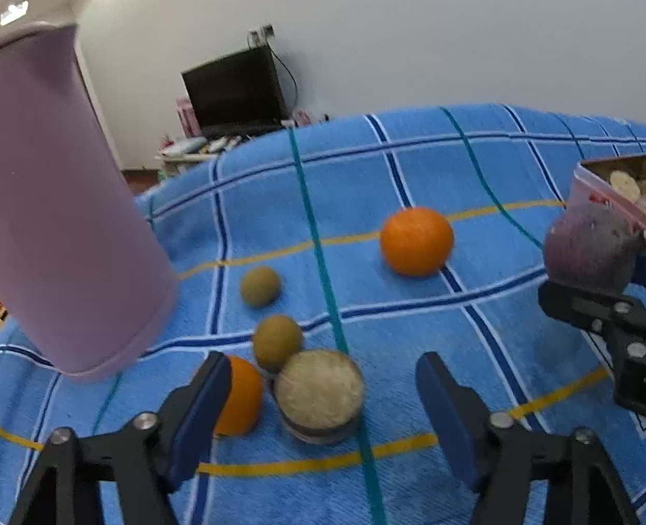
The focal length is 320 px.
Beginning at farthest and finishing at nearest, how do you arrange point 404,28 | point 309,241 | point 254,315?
point 404,28, point 309,241, point 254,315

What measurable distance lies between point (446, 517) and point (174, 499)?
0.120m

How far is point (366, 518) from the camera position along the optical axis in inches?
3.73

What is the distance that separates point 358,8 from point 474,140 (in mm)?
1290

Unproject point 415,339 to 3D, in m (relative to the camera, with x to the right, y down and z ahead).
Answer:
(0.049, 0.040, 0.159)

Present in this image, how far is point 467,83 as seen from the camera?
1051 millimetres

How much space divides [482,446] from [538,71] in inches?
53.00

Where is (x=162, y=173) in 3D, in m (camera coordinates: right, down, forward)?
(-1.251, -0.709, 2.177)

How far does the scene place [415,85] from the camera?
3.891ft

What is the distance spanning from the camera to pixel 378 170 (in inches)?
10.16

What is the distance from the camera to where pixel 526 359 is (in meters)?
0.134

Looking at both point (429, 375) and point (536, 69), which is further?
point (536, 69)

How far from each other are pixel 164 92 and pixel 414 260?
8.965ft

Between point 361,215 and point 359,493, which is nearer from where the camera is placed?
point 359,493

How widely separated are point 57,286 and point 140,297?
6.1 cm

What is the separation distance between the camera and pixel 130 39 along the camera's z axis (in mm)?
1884

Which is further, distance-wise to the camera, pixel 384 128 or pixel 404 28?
pixel 404 28

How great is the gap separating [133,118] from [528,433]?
357.4 centimetres

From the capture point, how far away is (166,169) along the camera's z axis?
2105mm

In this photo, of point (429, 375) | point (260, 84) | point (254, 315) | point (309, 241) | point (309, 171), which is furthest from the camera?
point (260, 84)

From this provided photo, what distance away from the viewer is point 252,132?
5.412 feet

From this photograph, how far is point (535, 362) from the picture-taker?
0.131 metres

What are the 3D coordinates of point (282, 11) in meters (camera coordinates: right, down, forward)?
(-0.207, -1.290, 1.234)
